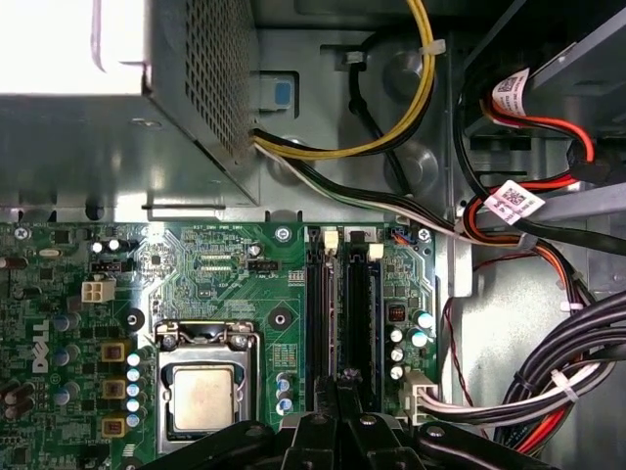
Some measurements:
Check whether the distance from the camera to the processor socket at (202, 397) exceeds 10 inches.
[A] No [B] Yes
A
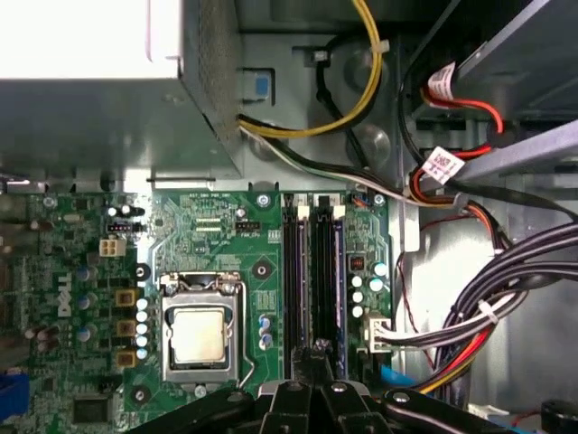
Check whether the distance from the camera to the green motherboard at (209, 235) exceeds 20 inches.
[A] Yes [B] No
B
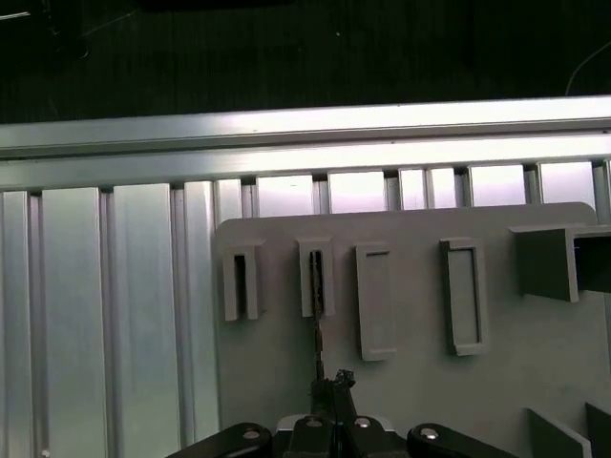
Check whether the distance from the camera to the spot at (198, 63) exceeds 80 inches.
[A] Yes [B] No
B
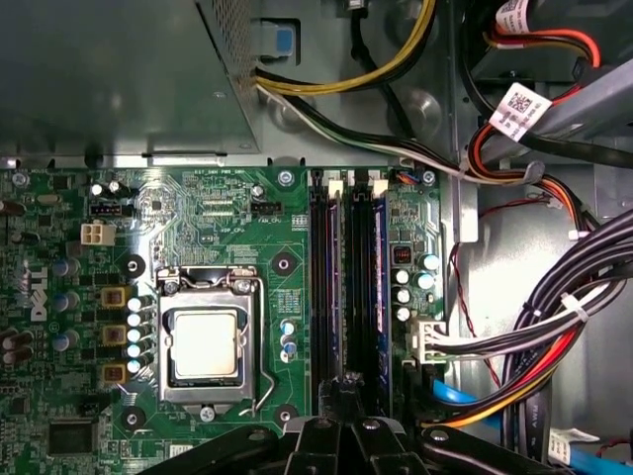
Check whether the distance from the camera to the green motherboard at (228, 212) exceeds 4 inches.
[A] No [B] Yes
B
